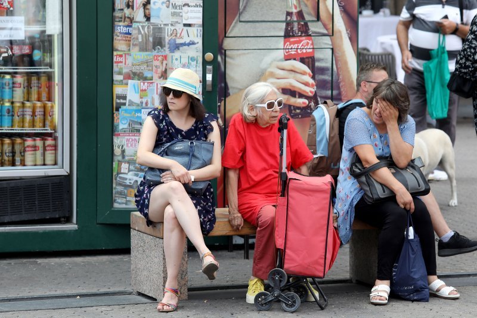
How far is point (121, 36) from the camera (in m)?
11.829
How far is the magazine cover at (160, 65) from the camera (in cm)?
1197.8
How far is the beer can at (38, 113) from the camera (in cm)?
1250.1
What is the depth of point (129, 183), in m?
12.032
